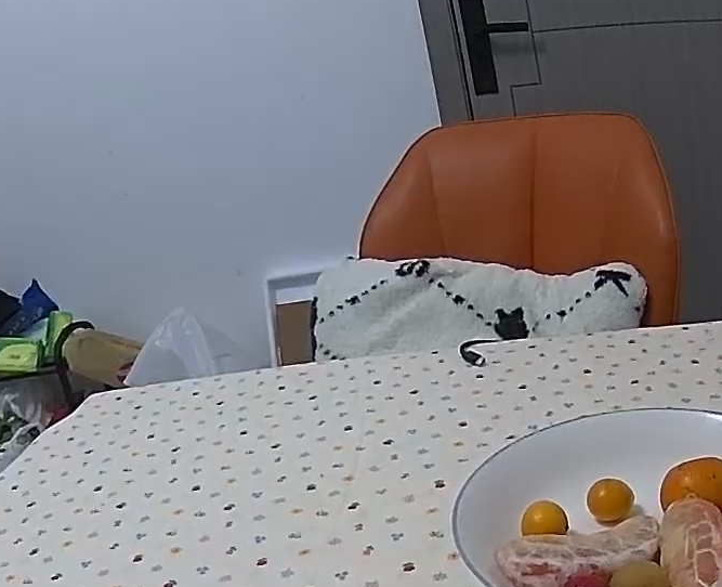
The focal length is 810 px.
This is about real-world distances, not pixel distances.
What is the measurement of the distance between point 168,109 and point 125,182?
0.738 feet

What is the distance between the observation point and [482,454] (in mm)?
535

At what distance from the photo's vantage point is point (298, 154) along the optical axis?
1.952 meters

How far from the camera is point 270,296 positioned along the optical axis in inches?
80.95

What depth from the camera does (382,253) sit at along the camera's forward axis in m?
1.188

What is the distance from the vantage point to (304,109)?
1.919 meters

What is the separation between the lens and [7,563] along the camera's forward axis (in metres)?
0.499

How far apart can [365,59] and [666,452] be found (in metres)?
1.568

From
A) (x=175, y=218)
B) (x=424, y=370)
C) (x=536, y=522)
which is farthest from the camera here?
(x=175, y=218)

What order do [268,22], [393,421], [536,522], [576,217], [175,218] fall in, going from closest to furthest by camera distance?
[536,522] < [393,421] < [576,217] < [268,22] < [175,218]

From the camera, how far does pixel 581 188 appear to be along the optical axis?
109.4 cm

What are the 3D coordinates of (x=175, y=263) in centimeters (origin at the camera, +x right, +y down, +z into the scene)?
(-47.8, -8.5, 207.6)

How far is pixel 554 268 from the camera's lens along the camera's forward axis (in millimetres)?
1137

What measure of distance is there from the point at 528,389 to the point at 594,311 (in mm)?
389

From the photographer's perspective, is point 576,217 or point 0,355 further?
point 0,355

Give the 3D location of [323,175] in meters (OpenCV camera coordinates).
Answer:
(-0.090, -0.288, 1.960)

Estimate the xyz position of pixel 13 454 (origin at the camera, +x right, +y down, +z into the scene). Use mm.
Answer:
(-830, 361, 1779)

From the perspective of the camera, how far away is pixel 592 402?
0.579 meters

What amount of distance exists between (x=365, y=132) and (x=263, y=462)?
1431mm

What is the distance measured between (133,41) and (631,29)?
1189 millimetres

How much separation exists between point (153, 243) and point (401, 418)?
5.182 feet

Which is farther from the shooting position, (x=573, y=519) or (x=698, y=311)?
(x=698, y=311)

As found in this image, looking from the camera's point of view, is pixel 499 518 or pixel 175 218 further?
pixel 175 218
